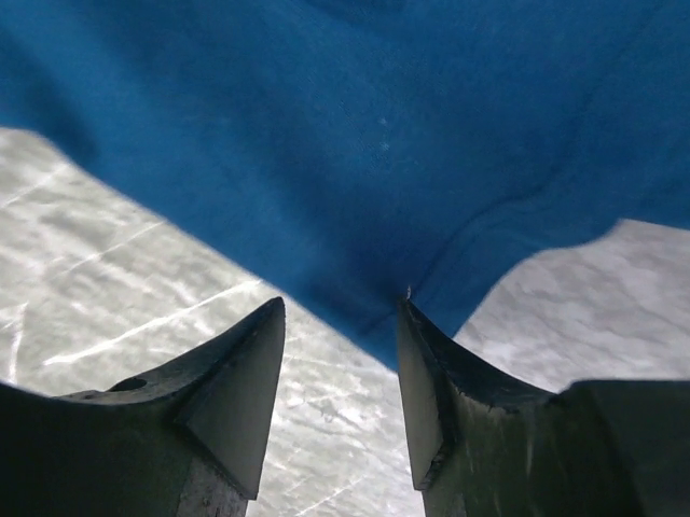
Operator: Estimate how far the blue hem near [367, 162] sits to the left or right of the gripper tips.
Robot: right: 0.9 centimeters
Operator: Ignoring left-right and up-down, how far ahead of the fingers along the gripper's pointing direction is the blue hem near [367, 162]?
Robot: ~2.8 centimeters
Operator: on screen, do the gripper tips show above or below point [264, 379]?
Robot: above
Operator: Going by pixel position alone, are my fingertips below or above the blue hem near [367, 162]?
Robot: below
